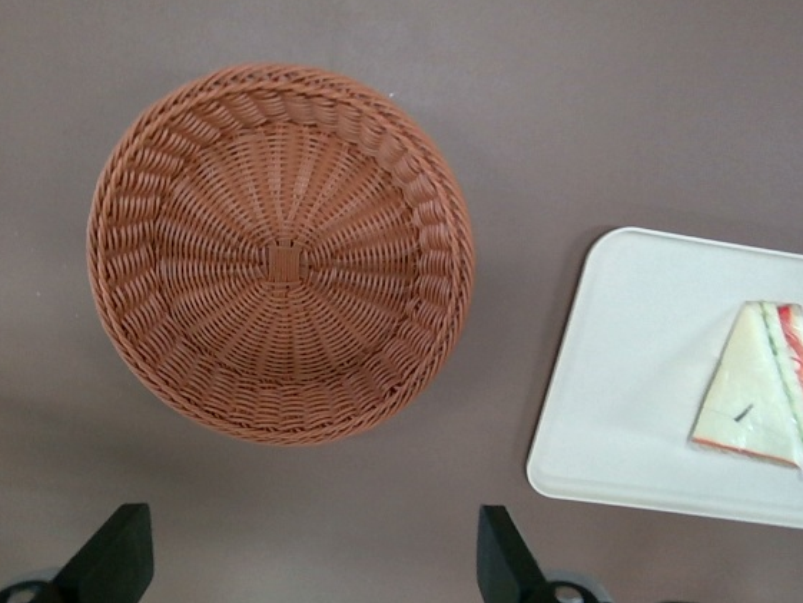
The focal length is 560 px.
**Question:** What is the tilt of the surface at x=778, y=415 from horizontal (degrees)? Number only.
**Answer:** 3

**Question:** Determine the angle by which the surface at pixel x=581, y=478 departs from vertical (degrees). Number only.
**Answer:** 87

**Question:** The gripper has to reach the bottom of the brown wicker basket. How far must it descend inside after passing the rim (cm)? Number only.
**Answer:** 4.7

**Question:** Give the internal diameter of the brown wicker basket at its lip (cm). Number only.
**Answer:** 27.3

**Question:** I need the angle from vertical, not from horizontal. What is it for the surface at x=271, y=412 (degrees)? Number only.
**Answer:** 37

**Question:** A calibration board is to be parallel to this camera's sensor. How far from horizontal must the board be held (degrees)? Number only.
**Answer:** 16

